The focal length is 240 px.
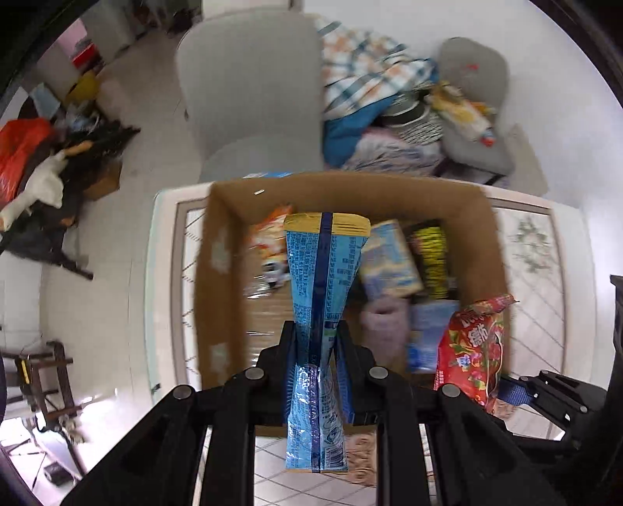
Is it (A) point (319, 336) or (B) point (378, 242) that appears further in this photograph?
(B) point (378, 242)

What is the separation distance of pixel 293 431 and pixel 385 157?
36.28 inches

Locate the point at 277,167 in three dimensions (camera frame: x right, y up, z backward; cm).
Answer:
(-10.0, 27.3, -63.0)

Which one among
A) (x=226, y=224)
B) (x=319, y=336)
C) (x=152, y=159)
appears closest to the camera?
(x=319, y=336)

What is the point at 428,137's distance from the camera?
734mm

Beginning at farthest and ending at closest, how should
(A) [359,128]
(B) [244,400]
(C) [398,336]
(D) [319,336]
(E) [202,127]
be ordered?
(A) [359,128] > (E) [202,127] > (C) [398,336] > (D) [319,336] > (B) [244,400]

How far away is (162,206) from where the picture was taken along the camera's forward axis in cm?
32.0

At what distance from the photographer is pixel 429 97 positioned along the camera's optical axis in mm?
684

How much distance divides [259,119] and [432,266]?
590 mm

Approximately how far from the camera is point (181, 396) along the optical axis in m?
0.064

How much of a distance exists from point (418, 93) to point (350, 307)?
0.875 meters

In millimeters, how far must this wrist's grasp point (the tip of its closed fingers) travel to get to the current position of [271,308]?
168

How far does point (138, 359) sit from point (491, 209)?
1401 millimetres

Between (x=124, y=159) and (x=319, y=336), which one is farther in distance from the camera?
(x=124, y=159)

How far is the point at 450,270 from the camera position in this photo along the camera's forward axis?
29.6 cm

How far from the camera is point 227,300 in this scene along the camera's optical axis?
26.5 centimetres

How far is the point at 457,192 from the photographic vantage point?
23.9 cm

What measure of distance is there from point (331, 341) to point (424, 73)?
90.4 cm

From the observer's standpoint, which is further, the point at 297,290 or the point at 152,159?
the point at 152,159

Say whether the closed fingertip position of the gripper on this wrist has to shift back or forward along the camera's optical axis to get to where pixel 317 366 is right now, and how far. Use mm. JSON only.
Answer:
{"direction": "back", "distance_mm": 23}

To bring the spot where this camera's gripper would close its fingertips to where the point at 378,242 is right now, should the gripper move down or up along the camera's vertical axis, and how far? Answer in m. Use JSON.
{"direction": "up", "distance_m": 0.060}

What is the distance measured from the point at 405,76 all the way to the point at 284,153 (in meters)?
0.486

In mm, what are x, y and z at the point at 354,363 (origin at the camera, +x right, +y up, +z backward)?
(16, -39, -88)

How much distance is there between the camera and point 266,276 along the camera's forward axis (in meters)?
0.261

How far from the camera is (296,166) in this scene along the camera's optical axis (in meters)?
0.637

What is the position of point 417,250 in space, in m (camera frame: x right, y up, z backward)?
(0.131, 0.018, -0.280)

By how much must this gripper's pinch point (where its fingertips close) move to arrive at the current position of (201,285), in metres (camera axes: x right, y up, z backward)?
(-0.104, 0.015, -0.075)
